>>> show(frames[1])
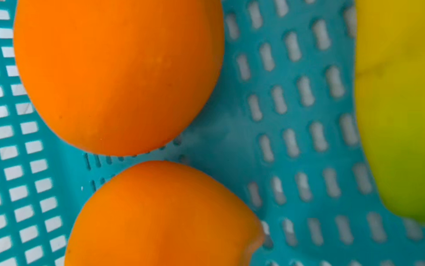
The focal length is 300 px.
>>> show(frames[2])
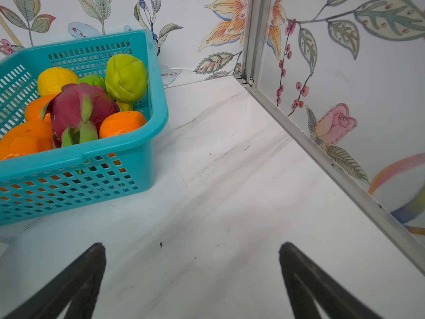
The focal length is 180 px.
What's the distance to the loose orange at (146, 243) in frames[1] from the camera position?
3.4 inches
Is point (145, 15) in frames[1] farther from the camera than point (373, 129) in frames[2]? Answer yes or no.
No
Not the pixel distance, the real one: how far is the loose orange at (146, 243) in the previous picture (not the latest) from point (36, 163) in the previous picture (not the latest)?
4.2 inches
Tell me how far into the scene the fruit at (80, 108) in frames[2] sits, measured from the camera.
7.5 inches
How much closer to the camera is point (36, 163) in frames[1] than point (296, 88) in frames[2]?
8.0 inches
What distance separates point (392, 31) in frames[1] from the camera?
2.9 inches
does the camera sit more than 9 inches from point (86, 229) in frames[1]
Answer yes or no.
No
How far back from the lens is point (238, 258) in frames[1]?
3.6 inches
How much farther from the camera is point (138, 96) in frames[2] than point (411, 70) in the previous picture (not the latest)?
8.0 inches
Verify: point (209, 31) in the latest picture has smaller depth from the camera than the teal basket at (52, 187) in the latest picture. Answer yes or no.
No
